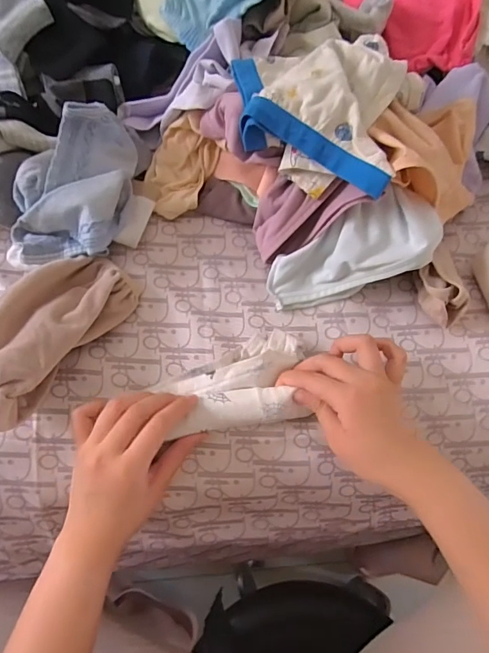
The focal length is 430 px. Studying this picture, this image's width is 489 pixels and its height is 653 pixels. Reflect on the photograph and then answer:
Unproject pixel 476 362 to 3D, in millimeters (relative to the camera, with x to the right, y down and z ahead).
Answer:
(225, 34, 415)

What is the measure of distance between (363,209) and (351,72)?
0.12 meters

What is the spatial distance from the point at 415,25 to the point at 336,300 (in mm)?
347

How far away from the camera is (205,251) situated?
0.45m

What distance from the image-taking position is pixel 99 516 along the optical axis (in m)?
0.33

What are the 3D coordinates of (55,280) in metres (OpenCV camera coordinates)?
(-0.175, -0.042, 0.394)

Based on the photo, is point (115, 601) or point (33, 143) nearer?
point (33, 143)

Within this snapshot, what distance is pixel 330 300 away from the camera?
431 mm

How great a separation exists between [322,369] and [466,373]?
0.15 meters

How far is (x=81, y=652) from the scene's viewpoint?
31.9 centimetres

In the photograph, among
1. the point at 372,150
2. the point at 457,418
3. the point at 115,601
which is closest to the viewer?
the point at 372,150

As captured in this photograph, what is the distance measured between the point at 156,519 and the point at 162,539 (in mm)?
27

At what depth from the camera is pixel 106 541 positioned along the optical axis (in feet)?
1.10

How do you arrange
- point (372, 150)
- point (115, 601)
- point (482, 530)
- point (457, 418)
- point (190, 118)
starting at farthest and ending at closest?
point (115, 601), point (190, 118), point (457, 418), point (372, 150), point (482, 530)

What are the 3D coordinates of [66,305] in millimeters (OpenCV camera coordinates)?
(-160, -19, 384)

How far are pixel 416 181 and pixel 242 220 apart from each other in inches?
6.84

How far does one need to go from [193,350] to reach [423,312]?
0.23 metres

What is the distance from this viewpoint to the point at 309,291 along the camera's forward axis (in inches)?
17.14

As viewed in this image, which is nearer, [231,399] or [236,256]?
[231,399]

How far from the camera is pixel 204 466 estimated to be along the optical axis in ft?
1.28

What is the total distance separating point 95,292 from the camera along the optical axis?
1.294 ft

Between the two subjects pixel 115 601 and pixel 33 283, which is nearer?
pixel 33 283

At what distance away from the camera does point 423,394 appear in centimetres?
40.5
